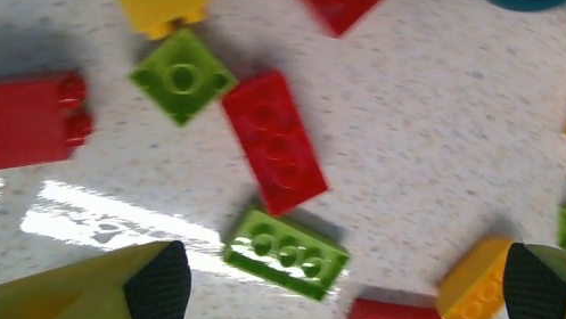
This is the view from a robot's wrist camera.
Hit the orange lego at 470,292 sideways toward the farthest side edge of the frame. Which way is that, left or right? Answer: left
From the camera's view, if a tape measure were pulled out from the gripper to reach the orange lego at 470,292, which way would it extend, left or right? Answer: right
